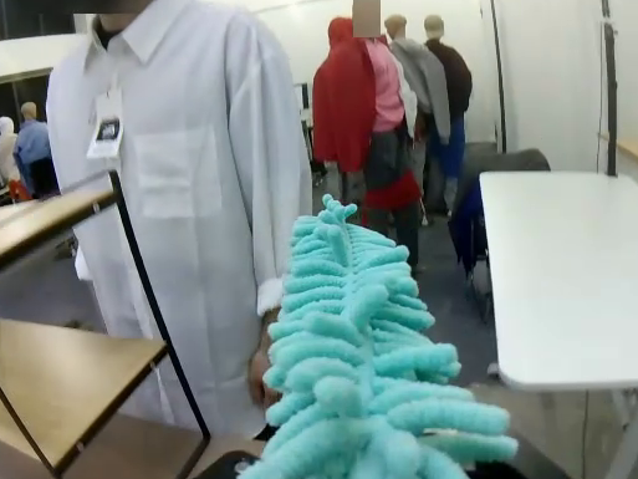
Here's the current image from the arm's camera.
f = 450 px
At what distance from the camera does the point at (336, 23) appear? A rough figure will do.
2.6 metres
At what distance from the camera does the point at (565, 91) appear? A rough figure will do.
2.9 metres
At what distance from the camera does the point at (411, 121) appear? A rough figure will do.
2.3 metres
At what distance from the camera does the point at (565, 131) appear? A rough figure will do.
3.1 metres
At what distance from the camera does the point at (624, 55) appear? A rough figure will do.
2.6 metres
